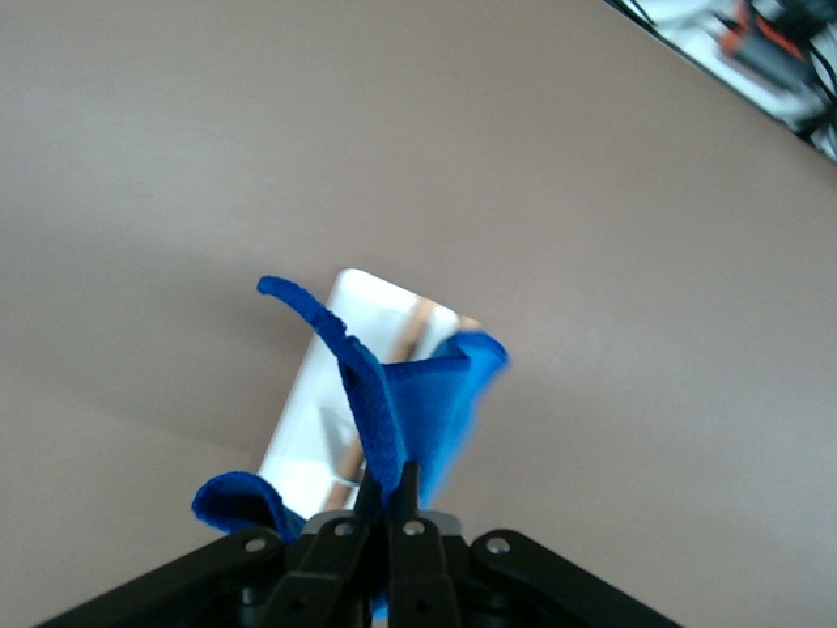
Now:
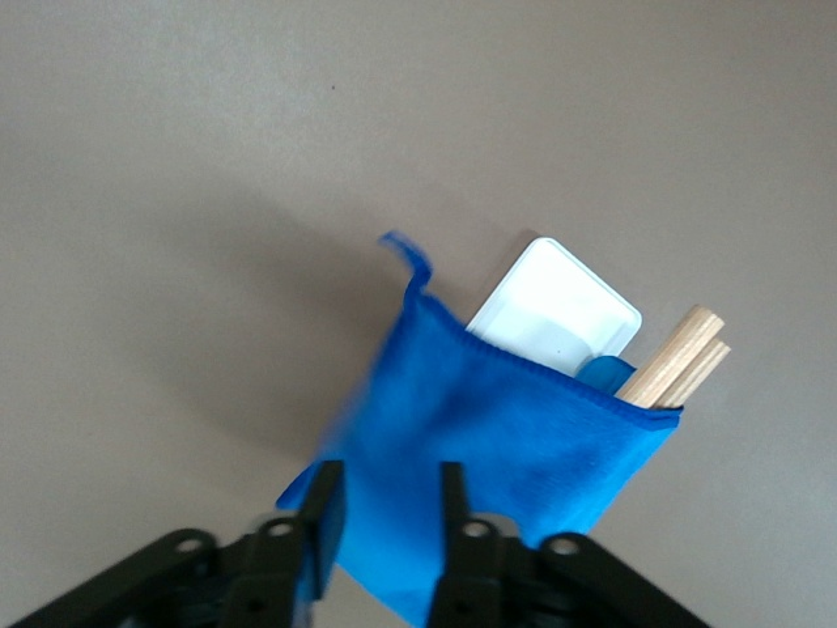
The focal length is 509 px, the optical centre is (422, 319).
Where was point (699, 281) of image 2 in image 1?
[500, 270]
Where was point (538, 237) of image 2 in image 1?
[344, 269]
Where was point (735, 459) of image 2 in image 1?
[588, 411]
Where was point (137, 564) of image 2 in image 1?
on the gripper
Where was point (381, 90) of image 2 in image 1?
[179, 186]
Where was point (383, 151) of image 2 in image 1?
[195, 231]
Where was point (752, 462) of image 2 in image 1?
[604, 410]
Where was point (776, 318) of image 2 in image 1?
[579, 284]
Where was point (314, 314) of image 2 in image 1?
[172, 374]
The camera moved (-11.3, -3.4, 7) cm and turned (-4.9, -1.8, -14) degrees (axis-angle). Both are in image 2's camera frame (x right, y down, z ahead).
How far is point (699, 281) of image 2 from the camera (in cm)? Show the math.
In image 1: (500, 270)
Lens distortion: small
Corrected for the turn = (500, 270) rotated by (4.9, 1.8, 14) degrees = (532, 248)
Parallax in x = 532 - 699 = -167 px
Pixels from centre = 532 - 422 = 110 px
Depth = (focal length × move right - pixels from centre × move ahead) / parallax = (509 × (-11.3) - 110 × 7) / (-167) = (-5751.7 - 770) / (-167) = -6521.7 / (-167) = 39.1 cm
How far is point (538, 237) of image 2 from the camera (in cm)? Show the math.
In image 1: (344, 269)
Lens distortion: small
Corrected for the turn = (344, 269) rotated by (4.9, 1.8, 14) degrees = (379, 210)
Parallax in x = 379 - 538 = -159 px
Pixels from centre = 379 - 422 = -43 px
Depth = (focal length × move right - pixels from centre × move ahead) / parallax = (509 × (-11.3) - (-43) × 7) / (-159) = (-5751.7 - (-301)) / (-159) = -5450.7 / (-159) = 34.3 cm
